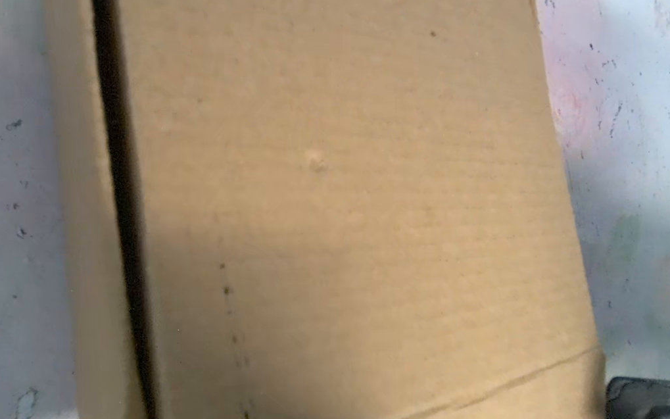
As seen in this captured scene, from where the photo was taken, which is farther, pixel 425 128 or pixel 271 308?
pixel 425 128

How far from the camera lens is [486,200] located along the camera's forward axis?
0.429 feet

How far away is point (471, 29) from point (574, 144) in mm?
187

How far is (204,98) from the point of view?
85 mm

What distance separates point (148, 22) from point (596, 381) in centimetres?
15.6

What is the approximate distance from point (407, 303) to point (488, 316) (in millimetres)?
29

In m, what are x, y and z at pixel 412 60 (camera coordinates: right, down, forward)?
(0.019, -0.034, 0.124)

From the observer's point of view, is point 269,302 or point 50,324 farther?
point 50,324

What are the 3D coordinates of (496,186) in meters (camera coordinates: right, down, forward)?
(0.044, -0.005, 0.135)

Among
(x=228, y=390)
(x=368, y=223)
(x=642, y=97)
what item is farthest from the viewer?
(x=642, y=97)

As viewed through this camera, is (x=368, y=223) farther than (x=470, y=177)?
No

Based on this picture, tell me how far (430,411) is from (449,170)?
5.7cm

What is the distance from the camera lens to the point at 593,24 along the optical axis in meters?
0.326

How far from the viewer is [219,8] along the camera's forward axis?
0.299ft

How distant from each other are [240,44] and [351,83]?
0.028m

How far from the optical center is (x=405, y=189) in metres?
0.112

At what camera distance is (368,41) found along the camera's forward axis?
0.378 ft

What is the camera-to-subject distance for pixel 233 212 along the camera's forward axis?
0.082 metres

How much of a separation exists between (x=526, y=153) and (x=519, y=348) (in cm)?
5.5

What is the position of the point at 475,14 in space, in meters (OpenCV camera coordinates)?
(0.039, -0.052, 0.146)

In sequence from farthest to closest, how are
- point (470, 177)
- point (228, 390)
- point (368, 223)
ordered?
point (470, 177) → point (368, 223) → point (228, 390)

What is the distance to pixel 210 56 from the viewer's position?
0.287 ft

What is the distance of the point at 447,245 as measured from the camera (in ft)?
0.382
